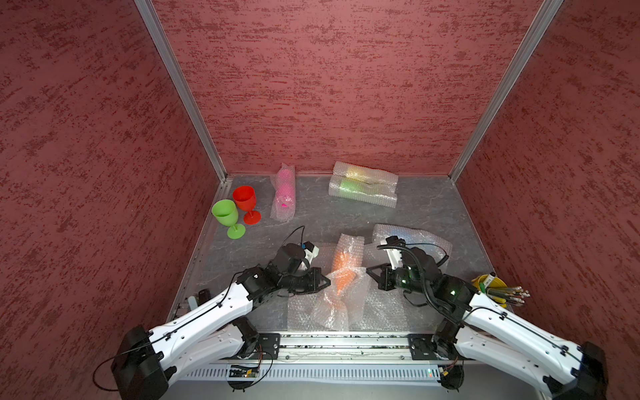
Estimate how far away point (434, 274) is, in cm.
57.2
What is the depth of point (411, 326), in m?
0.800
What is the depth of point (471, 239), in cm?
101.1
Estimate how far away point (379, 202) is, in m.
1.080
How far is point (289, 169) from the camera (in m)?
1.155
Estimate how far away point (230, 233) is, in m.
1.024
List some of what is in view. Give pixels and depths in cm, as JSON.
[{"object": "red wine glass", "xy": [245, 197], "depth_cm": 95.5}, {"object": "pink glass in bubble wrap", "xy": [283, 199], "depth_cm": 103.2}, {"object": "yellow glass in bubble wrap", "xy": [368, 175], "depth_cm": 112.7}, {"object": "white perforated cable duct", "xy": [427, 372], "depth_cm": 71.9}]
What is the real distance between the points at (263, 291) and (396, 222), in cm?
69.0
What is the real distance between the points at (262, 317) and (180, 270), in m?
0.387
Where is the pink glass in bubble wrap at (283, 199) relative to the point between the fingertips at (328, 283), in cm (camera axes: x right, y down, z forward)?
-19.2, -25.9, 28.4
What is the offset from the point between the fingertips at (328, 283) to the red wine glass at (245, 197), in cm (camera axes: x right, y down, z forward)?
-33.0, -27.0, 20.6
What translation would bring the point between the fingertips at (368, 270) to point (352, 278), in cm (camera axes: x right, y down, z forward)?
-4.9, 3.0, 0.7
